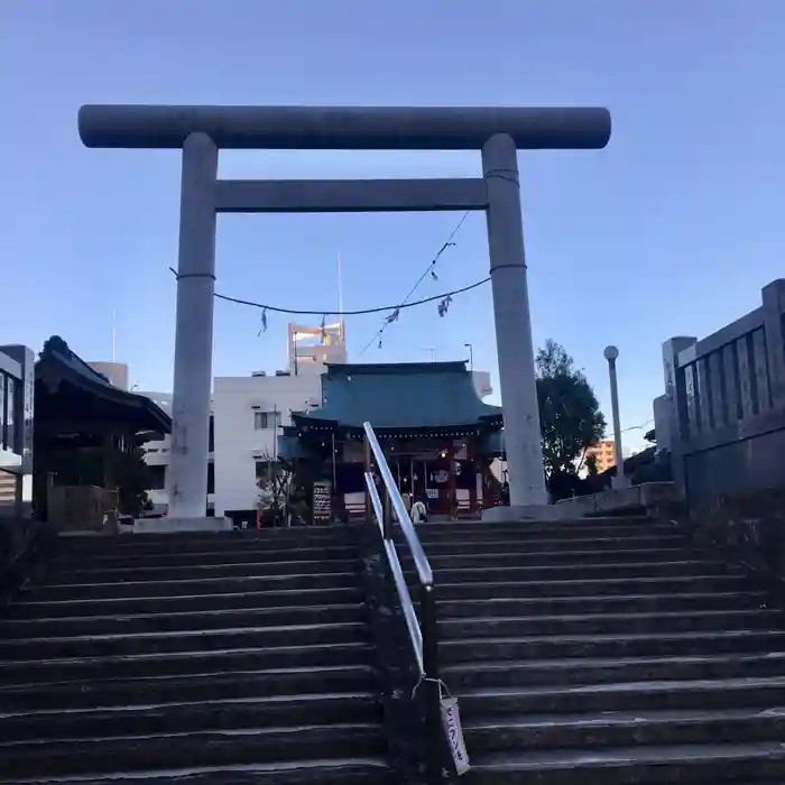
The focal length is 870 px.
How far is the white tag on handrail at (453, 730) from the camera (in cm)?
400.8
